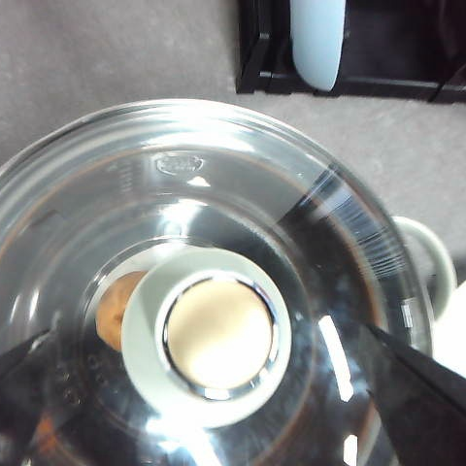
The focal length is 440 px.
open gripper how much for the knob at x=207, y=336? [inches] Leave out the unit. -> 1.5
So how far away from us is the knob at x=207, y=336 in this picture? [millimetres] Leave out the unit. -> 158
